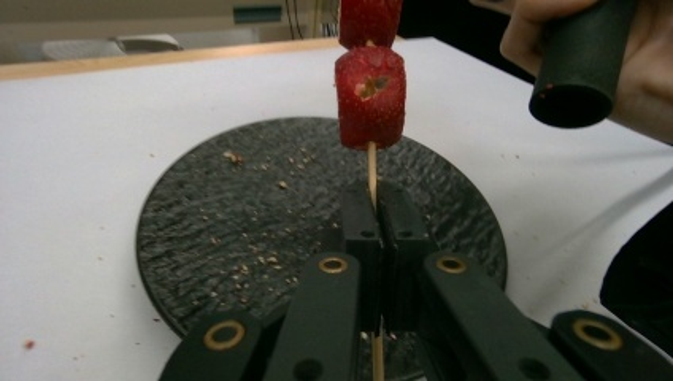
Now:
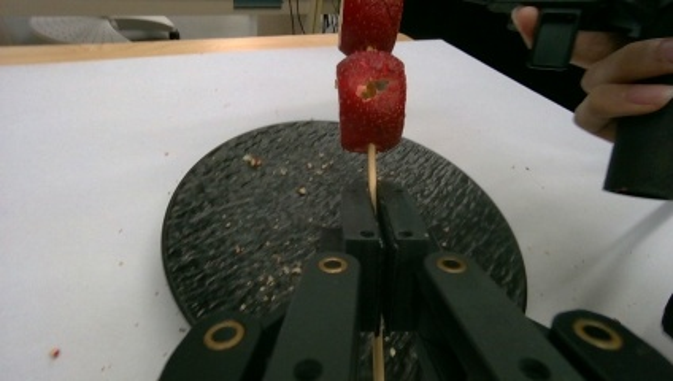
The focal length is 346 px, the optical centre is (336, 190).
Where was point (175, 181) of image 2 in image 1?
[158, 180]
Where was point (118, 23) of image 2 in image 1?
[124, 44]
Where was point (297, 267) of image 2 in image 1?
[272, 256]
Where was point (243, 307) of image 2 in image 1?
[214, 294]
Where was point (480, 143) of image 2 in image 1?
[469, 134]
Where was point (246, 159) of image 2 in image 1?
[227, 156]
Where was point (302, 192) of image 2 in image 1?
[282, 186]
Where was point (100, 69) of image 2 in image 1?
[93, 79]
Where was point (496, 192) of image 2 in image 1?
[483, 181]
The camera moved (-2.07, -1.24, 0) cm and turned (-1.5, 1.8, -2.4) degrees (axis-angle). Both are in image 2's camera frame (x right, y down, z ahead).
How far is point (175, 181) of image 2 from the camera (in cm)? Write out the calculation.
Match in image 1: (158, 180)
Lens distortion: small
Without the rotation = (158, 180) rotated by (1.5, -1.8, 2.4) degrees = (145, 163)
Shift in x = 145 - 175 = -30 px
Pixels from centre = 145 - 336 = -191 px
Depth = (focal length * move right - pixels from centre * move ahead) / shift = (346 * (-2.07) - (-191) * 0) / (-30) = (-716.22 - 0) / (-30) = -716.22 / (-30) = 23.9 cm
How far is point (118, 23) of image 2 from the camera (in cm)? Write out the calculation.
Match in image 1: (124, 44)
Lens distortion: small
Without the rotation = (124, 44) rotated by (1.5, -1.8, 2.4) degrees = (113, 21)
Shift in x = 113 - 118 = -5 px, too small to triangulate
Depth ≈ 162.8 cm
